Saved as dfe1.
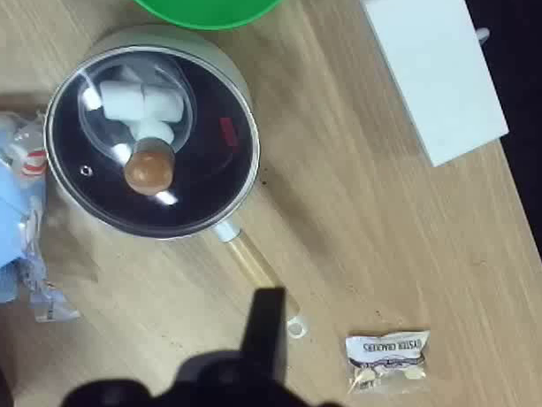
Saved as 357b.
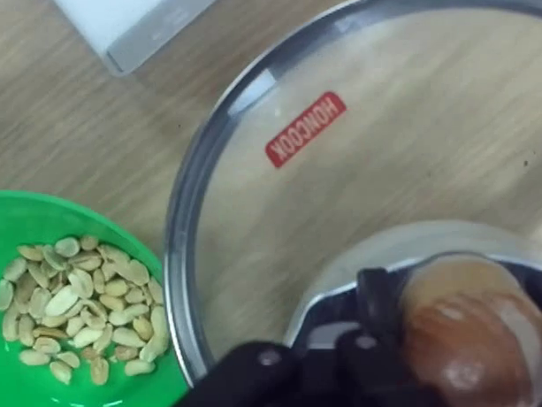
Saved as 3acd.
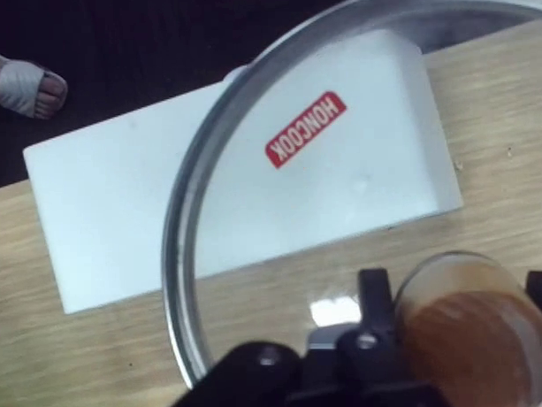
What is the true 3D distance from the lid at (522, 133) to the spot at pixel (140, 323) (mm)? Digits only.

209

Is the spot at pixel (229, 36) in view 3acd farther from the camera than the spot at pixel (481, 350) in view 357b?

Yes

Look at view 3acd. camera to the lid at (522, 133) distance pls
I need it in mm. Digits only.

287

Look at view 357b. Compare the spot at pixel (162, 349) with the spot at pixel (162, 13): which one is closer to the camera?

spot at pixel (162, 13)

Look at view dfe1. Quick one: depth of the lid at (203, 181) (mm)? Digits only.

556

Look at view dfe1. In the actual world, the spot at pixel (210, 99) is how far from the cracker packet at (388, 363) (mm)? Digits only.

410

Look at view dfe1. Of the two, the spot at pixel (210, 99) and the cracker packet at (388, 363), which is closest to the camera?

spot at pixel (210, 99)

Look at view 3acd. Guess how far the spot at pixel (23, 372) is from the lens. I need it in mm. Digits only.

355

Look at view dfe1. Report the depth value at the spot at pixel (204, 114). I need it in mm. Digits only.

537

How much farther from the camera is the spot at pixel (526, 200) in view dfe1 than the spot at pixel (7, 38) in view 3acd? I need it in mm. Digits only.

204

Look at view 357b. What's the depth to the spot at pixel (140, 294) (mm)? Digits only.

319

